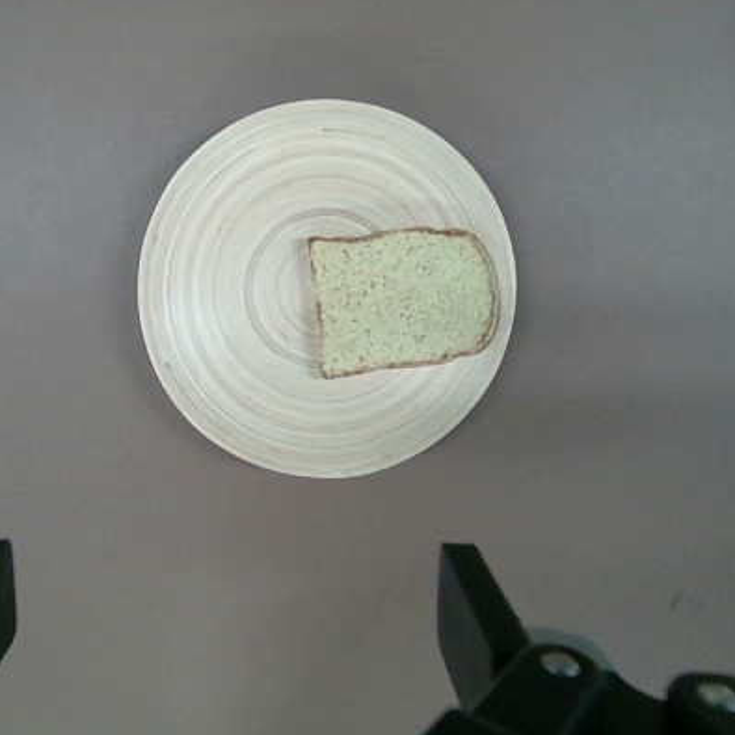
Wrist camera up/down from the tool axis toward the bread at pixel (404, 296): up
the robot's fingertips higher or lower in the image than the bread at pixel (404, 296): lower
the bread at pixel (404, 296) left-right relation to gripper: right
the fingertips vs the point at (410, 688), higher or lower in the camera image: higher
